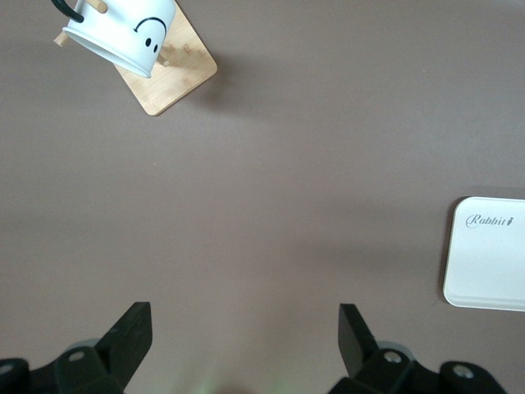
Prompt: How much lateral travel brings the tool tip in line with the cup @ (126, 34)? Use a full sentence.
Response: The lateral shift required before the jaws line up with the cup @ (126, 34) is 0.130 metres left.

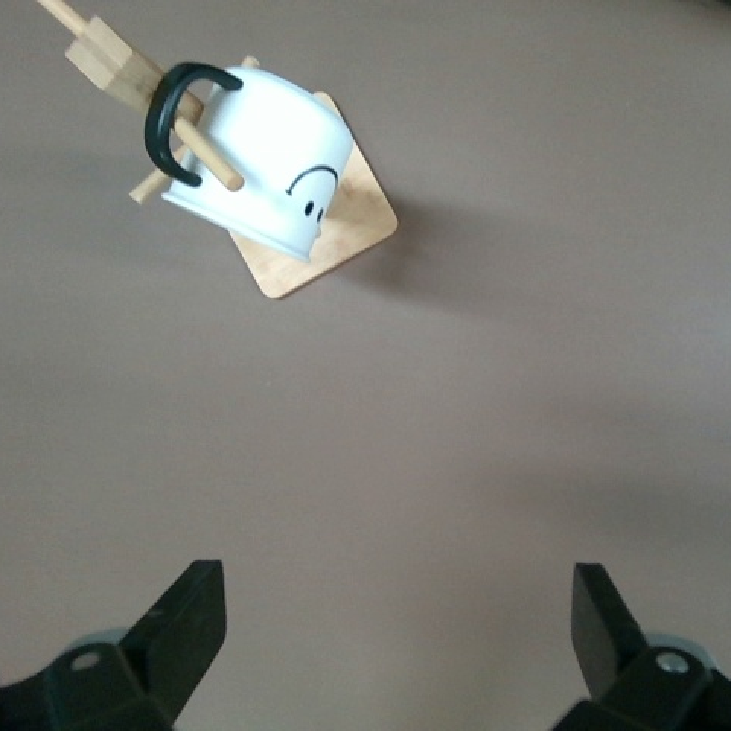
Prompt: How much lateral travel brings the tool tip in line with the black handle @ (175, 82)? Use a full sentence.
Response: The lateral shift required before the jaws line up with the black handle @ (175, 82) is 0.122 metres left.

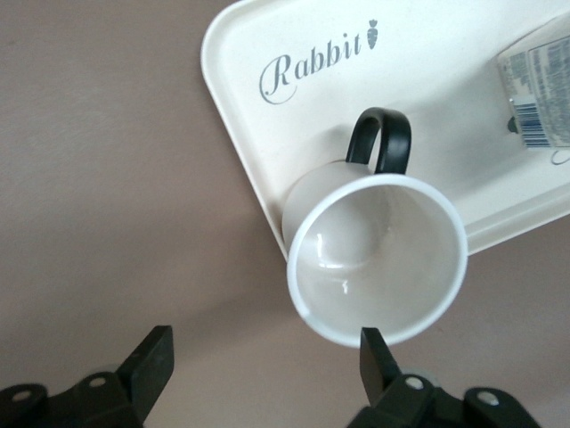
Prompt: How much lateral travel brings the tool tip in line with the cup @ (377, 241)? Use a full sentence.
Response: The lateral shift required before the jaws line up with the cup @ (377, 241) is 0.079 metres right.

